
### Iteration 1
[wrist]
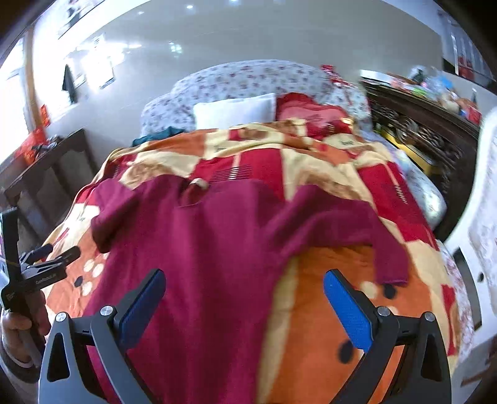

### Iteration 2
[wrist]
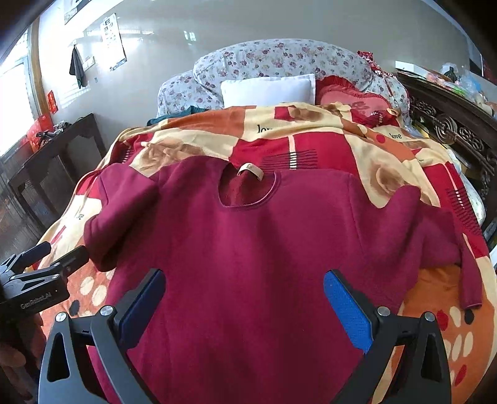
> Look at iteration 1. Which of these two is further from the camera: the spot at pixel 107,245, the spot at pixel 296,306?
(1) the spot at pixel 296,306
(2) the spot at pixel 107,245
(2)
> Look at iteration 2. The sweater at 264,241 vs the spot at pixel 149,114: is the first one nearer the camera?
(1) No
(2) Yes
(2)
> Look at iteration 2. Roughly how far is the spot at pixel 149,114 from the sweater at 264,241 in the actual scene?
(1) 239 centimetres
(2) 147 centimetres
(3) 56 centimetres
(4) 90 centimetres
(2)
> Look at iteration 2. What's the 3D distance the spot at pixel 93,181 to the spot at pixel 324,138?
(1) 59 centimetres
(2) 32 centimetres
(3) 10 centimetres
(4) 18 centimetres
(1)
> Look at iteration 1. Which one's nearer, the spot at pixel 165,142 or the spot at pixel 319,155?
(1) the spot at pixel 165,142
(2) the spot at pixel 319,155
(2)
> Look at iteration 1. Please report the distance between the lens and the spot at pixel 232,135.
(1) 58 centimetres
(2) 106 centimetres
(1)
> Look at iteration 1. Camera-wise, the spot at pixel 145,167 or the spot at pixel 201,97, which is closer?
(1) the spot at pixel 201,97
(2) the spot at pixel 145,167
(2)
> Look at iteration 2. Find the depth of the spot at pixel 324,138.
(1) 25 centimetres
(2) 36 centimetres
(2)
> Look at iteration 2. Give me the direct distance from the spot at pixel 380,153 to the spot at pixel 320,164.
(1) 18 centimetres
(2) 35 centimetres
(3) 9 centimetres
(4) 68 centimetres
(1)
